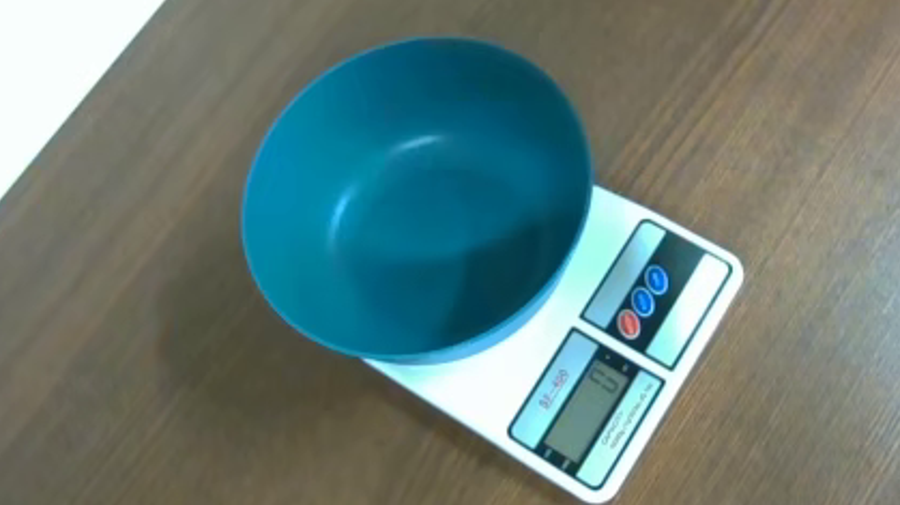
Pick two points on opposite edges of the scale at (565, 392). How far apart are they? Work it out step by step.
Real span ≈ 15.2 cm
Edge pixels: (486, 437), (635, 204)
Span in the image = sqrt((635 - 486)^2 + (437 - 204)^2) = 277 px
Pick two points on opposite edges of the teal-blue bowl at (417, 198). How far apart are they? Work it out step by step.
Real span ≈ 16.1 cm
Edge pixels: (273, 127), (559, 270)
Span in the image = sqrt((559 - 273)^2 + (270 - 127)^2) = 320 px
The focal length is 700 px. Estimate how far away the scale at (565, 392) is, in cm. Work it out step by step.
Depth = focal length * real span / span in the image = 700 * 15.2 / 277 = 38.4 cm
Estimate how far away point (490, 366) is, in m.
0.37
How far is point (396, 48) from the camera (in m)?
0.35
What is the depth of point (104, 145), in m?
0.51
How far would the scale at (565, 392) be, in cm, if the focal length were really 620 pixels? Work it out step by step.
Depth = focal length * real span / span in the image = 620 * 15.2 / 277 = 34.0 cm
